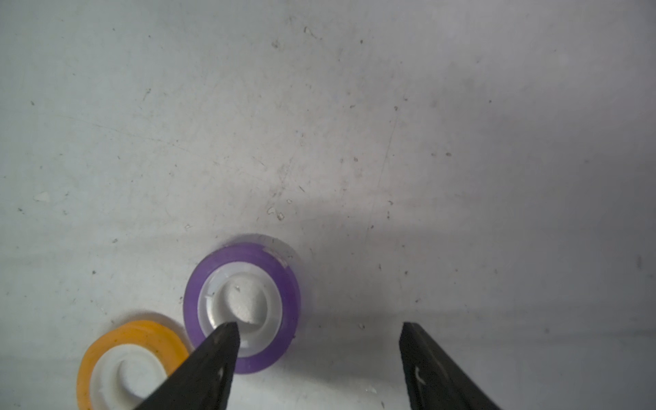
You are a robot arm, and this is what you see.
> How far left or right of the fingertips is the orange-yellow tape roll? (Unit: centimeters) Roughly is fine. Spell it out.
left: eight centimetres
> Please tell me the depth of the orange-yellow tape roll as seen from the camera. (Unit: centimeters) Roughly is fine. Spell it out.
eleven centimetres
